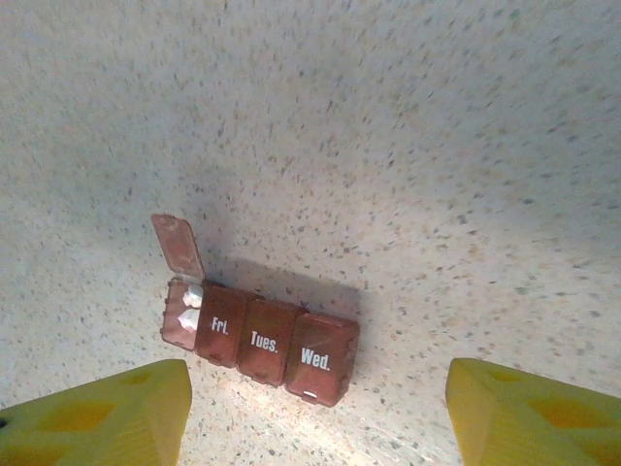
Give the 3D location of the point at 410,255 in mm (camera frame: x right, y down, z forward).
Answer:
(49, 9, 186)

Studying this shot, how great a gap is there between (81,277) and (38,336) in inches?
2.78

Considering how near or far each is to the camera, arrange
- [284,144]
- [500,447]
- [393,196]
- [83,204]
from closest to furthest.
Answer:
[500,447], [393,196], [284,144], [83,204]

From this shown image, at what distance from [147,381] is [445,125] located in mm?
167

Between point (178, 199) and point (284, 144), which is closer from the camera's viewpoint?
point (284, 144)

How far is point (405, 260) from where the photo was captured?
0.187 metres

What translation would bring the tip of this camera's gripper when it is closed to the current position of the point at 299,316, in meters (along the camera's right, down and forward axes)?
(-0.007, 0.004, 0.092)

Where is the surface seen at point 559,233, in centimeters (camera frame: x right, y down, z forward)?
(10.6, -0.1, 16.1)

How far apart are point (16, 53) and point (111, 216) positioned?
20.9 centimetres

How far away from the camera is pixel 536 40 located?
169 mm

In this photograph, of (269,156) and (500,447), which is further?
(269,156)

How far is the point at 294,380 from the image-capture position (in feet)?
0.601

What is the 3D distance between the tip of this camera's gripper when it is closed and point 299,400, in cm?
12.6

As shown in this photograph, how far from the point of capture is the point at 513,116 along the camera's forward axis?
171mm

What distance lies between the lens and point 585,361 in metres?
0.154

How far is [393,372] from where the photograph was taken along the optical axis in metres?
0.186

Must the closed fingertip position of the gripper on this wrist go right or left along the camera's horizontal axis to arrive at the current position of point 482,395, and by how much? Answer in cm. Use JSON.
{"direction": "right", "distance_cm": 3.3}

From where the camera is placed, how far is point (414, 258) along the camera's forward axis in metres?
0.185

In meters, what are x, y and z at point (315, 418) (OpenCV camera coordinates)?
(0.002, 0.097, 0.201)

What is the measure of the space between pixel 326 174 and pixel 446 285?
8.5 centimetres

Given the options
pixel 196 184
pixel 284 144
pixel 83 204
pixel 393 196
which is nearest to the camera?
pixel 393 196

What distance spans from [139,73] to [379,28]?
180mm

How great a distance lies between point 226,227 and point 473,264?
14.1 centimetres

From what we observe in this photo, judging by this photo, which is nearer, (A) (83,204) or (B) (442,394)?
(B) (442,394)

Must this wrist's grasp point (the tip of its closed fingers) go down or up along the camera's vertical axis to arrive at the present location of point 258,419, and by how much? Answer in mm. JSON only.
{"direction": "down", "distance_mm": 70}

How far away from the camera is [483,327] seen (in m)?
0.171

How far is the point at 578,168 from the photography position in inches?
6.27
